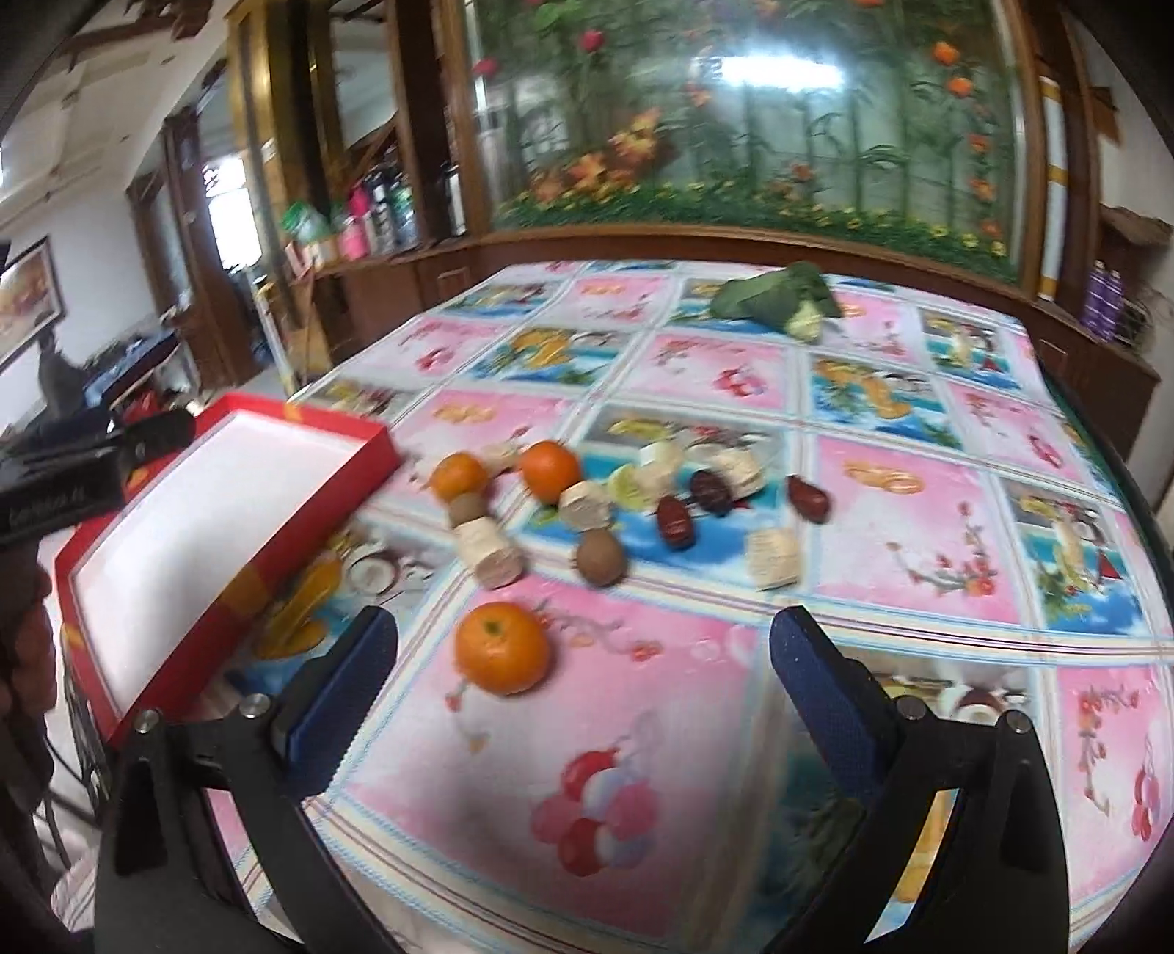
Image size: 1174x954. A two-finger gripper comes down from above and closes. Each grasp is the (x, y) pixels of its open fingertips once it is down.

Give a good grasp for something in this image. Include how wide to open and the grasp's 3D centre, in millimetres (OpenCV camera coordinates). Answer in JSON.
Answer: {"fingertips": [[552, 572], [651, 561]], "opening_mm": 44, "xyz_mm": [9, 37, 198]}

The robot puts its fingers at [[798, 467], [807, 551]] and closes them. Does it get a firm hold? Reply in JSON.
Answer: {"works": true}

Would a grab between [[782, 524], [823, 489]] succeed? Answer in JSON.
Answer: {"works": true}

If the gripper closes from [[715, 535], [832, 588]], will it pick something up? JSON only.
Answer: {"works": true}

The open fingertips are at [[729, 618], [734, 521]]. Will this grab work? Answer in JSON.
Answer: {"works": false, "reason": "slips"}

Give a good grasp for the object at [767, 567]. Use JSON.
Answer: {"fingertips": [[729, 576], [806, 557]]}

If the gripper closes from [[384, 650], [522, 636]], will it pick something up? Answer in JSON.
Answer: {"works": false, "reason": "finger_hits_object"}

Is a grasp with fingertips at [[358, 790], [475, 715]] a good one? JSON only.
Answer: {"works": false, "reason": "misses"}

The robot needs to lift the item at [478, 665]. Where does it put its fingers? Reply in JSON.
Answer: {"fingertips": [[441, 685], [570, 627]]}

